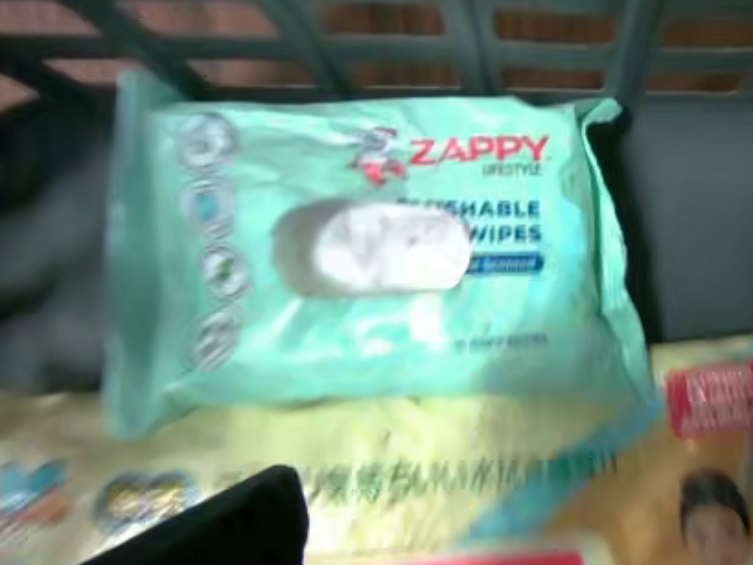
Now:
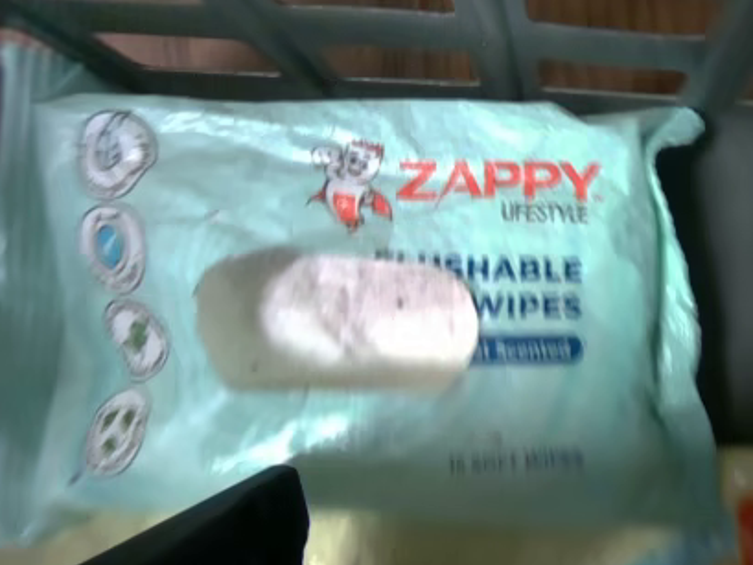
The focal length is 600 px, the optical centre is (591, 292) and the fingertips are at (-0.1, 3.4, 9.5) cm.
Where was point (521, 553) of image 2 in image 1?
[508, 423]
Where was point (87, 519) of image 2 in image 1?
[186, 412]
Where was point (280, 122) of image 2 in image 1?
[324, 116]
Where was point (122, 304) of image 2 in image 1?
[213, 249]
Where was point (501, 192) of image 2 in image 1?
[481, 157]
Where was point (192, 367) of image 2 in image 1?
[270, 285]
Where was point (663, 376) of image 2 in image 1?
[604, 286]
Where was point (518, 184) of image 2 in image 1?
[492, 152]
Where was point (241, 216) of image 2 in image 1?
[301, 180]
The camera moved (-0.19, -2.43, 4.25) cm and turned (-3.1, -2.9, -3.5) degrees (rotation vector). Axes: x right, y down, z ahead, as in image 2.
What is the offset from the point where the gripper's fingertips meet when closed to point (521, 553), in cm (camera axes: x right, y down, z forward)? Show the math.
Match in image 1: (508, 423)
Lens distortion: small
Corrected for the turn = (508, 423) rotated by (3.1, 2.9, 3.5) degrees = (533, 384)
Disparity in y = 384 − 553 = -169 px
Pixels from centre = 384 − 292 = 92 px
Depth = (focal length × move down − pixels from centre × move ahead) ÷ disparity = (600 × (-2.43) − 92 × 4.25) ÷ (-169) = (-1458 − 391) ÷ (-169) = -1849 ÷ (-169) = 10.9 cm
Right of the camera = (x − centre x) × depth ÷ focal length = (521 − 591) × 10.9 ÷ 600 = -1.3 cm
Down from the camera = (y − centre y) × depth ÷ focal length = (553 − 292) × 10.9 ÷ 600 = 4.7 cm
From the fingertips = (right, down, depth) − fingertips = (-1.3, 4.7, 10.9) − (-0.1, 3.4, 9.5) = (-1.2, 1.3, 1.4) cm
Would the fingertips close on that exact spot? no
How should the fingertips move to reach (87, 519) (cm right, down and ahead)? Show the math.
Match in image 1: (186, 412)
Lens distortion: small
Corrected for the turn = (186, 412) rotated by (3.1, 2.9, 3.5) degrees = (227, 352)
Disparity in y = 352 − 519 = -167 px
Pixels from centre = 352 − 292 = 60 px
Depth = (focal length × move down − pixels from centre × move ahead) ÷ disparity = (600 × (-2.43) − 60 × 4.25) ÷ (-167) = (-1458 − 255) ÷ (-167) = -1713 ÷ (-167) = 10.3 cm
Right of the camera ≈ -8.8 cm
Down from the camera ≈ 4.0 cm
From the fingertips = (right, down, depth) − fingertips = (-8.8, 4.0, 10.3) − (-0.1, 3.4, 9.5) = (-8.7, 0.6, 0.8) cm
Would the fingertips close on that exact spot? no
